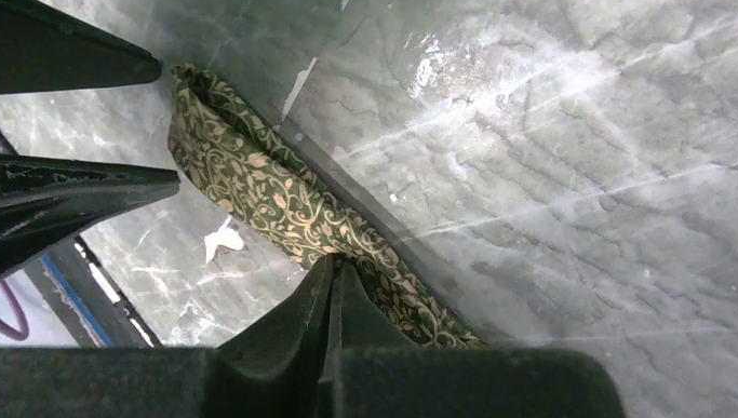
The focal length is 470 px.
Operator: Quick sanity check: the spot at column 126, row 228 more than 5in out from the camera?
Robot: yes
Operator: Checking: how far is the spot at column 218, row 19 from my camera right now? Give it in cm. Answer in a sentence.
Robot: The distance from the camera to the spot at column 218, row 19 is 14.6cm.
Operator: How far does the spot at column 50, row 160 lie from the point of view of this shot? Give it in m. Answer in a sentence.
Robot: The estimated depth of the spot at column 50, row 160 from the camera is 0.128m.
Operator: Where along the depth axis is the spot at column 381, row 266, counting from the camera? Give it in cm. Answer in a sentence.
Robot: Measured from the camera, the spot at column 381, row 266 is 13.6cm away.
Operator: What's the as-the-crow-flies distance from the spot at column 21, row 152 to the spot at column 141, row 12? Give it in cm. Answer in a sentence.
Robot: The vector from the spot at column 21, row 152 to the spot at column 141, row 12 has a length of 19.1cm.
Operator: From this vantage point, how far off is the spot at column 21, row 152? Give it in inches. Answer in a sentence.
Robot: Relative to the camera, the spot at column 21, row 152 sits at a depth of 11.5in.
